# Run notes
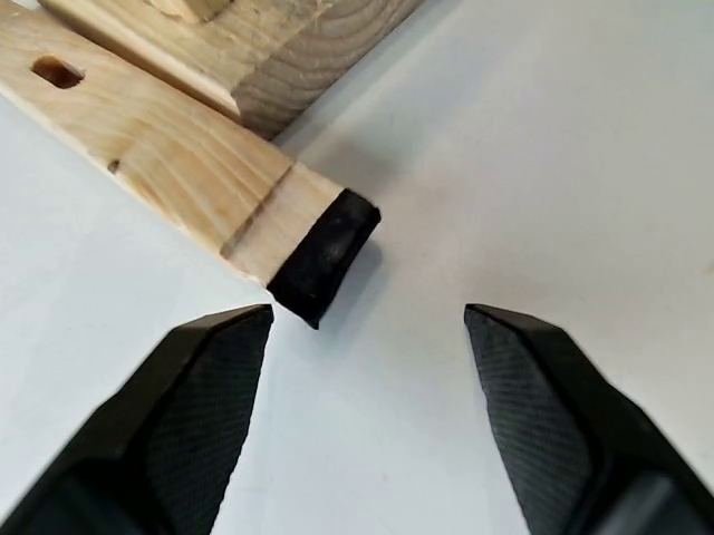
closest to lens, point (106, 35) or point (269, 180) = Point (269, 180)
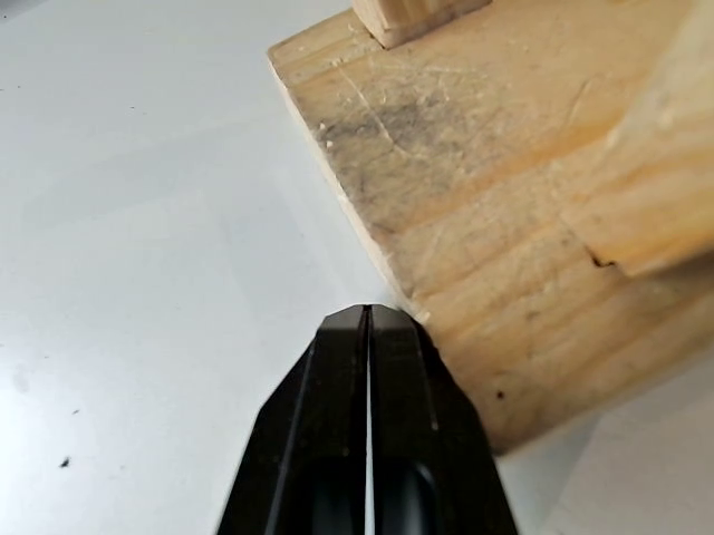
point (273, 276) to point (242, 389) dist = 37 mm
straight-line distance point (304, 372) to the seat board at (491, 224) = 62 mm
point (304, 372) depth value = 67 mm
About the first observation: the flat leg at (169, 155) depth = 105 mm
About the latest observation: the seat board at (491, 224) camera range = 91 mm
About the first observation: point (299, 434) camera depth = 101 mm
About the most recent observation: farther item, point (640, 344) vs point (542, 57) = Point (542, 57)
